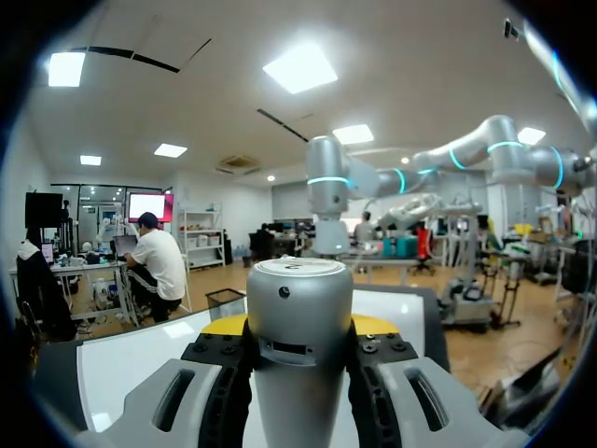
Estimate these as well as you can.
Checking point (267,226) against point (274,150), the one with less depth is point (274,150).
The distance from the camera to point (253,122) is 2.65 metres.
The camera's distance to point (221,268) is greater than its distance to point (211,304) by 4.29 metres.
The z-distance from the camera to point (172,133) is 2.46 metres.
The estimated depth of point (208,129) from the camera is 2.63 metres.
